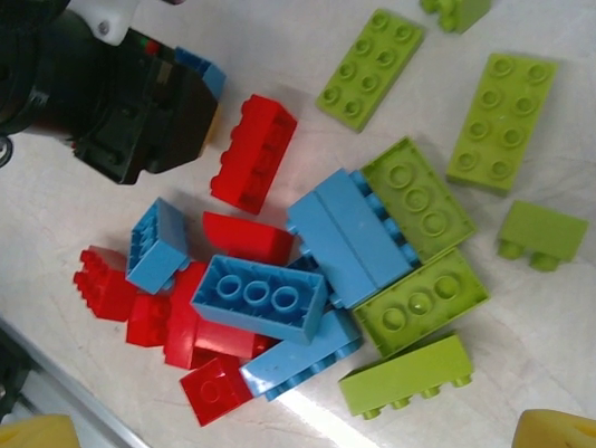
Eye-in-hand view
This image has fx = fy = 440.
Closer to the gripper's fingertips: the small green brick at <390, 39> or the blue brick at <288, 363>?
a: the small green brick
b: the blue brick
b
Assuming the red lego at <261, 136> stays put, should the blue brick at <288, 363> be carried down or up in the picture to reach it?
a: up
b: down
a
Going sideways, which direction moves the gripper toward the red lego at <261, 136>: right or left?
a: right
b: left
b
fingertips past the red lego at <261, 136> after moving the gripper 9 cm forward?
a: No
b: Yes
a
